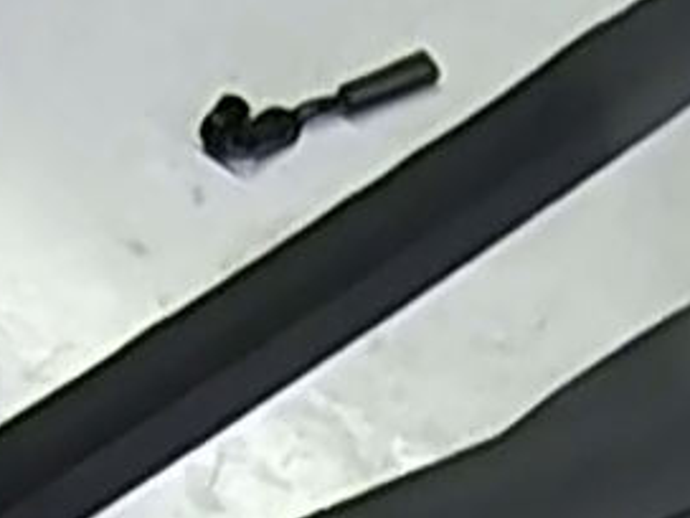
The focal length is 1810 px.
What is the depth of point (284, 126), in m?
0.427
